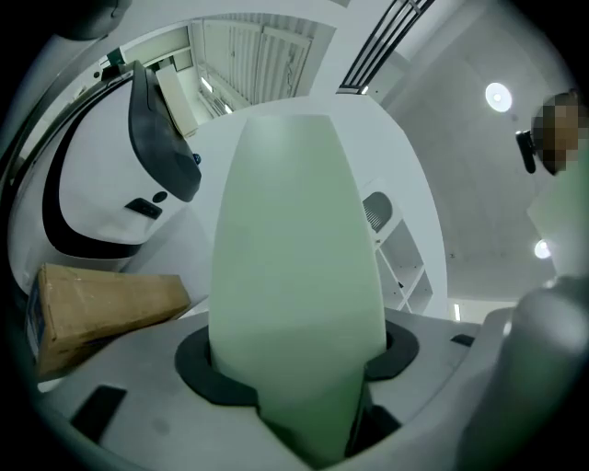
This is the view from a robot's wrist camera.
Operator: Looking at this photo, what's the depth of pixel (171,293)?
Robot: approx. 42.5 cm
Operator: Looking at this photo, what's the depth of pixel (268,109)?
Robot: approx. 92.5 cm
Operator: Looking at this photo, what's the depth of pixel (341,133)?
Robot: approx. 104.8 cm
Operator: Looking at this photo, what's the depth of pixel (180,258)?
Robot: approx. 60.4 cm
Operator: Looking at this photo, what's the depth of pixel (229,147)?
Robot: approx. 78.7 cm
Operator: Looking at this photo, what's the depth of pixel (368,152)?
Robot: approx. 108.0 cm
